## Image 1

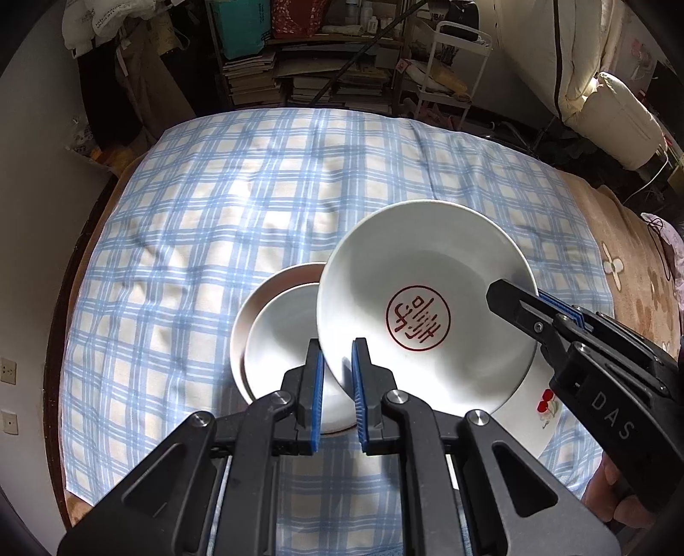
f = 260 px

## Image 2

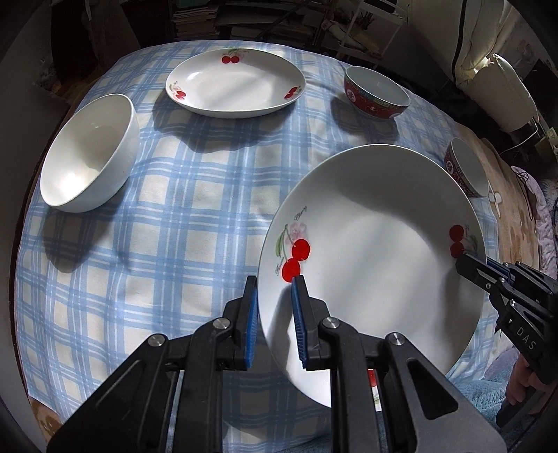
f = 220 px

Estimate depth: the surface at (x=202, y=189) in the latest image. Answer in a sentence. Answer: It's about 202 mm away.
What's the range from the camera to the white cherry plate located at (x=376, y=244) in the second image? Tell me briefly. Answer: Estimated at 148 mm.
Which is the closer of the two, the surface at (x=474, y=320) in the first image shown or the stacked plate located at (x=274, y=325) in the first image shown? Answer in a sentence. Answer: That would be the surface at (x=474, y=320) in the first image shown.
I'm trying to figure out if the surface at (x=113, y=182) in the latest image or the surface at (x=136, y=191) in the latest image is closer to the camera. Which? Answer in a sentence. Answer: It looks like the surface at (x=113, y=182) in the latest image is nearer.
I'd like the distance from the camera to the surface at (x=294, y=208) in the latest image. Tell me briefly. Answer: About 127 mm from the camera.
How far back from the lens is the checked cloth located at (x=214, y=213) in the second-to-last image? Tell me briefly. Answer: 291 mm or so.
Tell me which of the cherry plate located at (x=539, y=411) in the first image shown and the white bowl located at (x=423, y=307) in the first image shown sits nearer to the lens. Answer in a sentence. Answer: The white bowl is nearer.
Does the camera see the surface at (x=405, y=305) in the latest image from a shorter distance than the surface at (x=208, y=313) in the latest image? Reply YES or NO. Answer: YES
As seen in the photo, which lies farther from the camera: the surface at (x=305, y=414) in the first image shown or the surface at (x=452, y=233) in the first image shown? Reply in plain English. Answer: The surface at (x=452, y=233) in the first image shown, I'd say.
